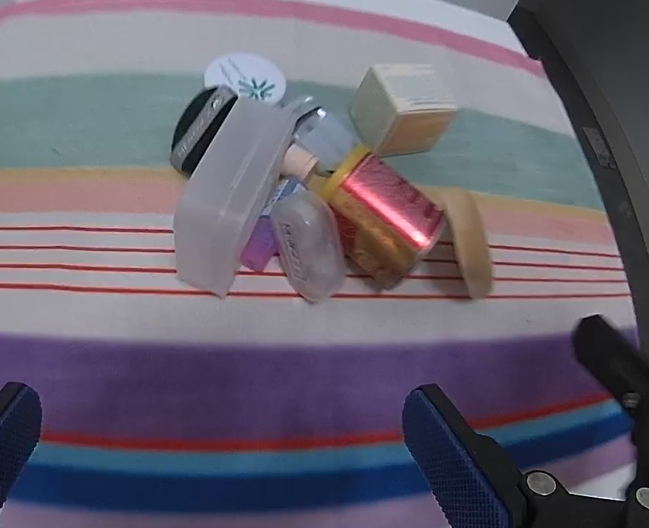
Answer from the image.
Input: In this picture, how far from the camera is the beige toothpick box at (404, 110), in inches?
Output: Maybe 10 inches.
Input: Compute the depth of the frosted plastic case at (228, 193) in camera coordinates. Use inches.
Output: 7 inches, roughly.
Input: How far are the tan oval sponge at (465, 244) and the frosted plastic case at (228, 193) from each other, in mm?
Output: It comes to 136 millimeters.
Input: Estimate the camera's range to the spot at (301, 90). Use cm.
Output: Its depth is about 31 centimeters.
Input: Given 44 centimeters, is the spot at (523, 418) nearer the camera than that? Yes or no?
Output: Yes
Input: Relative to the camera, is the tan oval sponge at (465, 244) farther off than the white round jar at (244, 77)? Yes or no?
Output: No
